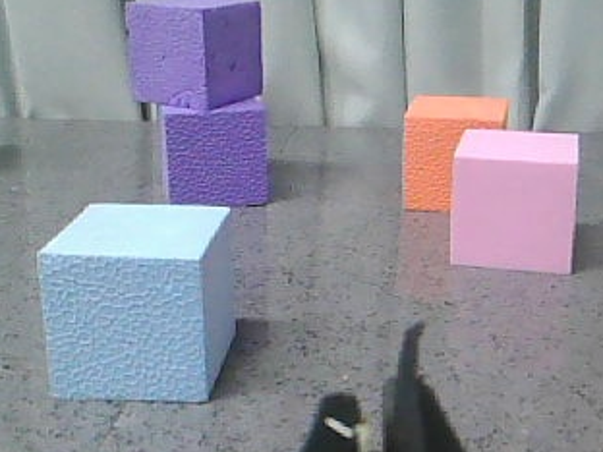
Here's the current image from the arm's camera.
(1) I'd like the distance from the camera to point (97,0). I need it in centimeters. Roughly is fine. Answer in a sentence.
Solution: The camera is separated from point (97,0) by 79 centimetres.
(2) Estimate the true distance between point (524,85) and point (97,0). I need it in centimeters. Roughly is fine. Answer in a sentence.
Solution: Taking depth into account, point (524,85) and point (97,0) are 36 centimetres apart.
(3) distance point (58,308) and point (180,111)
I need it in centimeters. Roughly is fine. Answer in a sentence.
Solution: A straight line from point (58,308) to point (180,111) would be 23 centimetres long.
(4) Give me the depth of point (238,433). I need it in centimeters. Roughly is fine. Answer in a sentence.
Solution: Measured from the camera, point (238,433) is 34 centimetres away.
